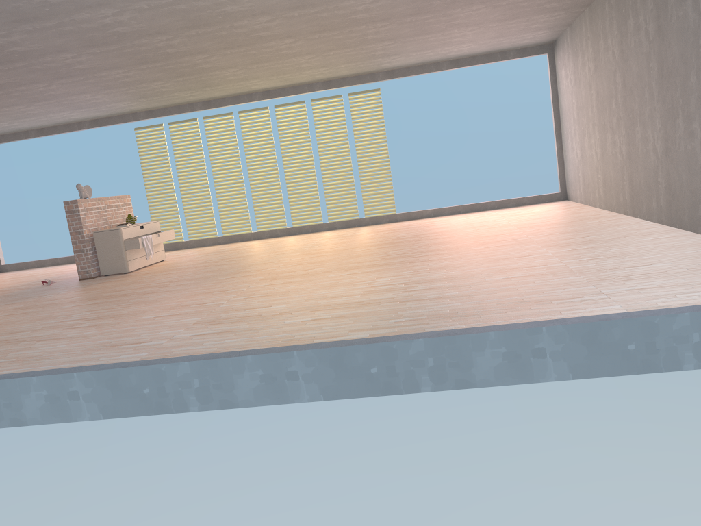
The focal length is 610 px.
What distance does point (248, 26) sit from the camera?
239 inches

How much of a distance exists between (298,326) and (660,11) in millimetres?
4191

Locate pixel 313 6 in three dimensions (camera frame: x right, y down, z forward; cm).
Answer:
(-35, -241, 571)

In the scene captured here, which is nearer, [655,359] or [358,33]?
[655,359]

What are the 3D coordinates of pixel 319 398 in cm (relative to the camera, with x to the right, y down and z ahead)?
(-14, 59, 266)

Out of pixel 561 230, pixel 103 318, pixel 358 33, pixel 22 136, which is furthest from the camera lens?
pixel 22 136

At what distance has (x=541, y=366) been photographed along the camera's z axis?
251 centimetres

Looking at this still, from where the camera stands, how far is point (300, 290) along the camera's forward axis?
493cm

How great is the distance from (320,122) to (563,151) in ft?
13.0

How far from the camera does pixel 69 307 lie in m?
5.82

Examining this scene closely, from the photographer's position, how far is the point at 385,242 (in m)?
7.46

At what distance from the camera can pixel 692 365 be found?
2428 millimetres

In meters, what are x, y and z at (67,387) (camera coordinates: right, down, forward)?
(-1.31, 0.58, 2.82)

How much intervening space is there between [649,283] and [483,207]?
21.6 feet

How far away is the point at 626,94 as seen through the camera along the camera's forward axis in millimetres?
6349

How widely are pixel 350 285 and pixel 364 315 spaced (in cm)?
113

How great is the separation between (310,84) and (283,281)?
18.2ft

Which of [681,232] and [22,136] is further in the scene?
[22,136]

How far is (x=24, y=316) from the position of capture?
5657 mm

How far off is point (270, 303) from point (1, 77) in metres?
4.57

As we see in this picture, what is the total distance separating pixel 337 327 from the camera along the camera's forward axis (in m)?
3.53

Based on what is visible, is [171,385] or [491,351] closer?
[491,351]

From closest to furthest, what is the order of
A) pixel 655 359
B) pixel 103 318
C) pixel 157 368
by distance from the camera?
pixel 655 359 → pixel 157 368 → pixel 103 318
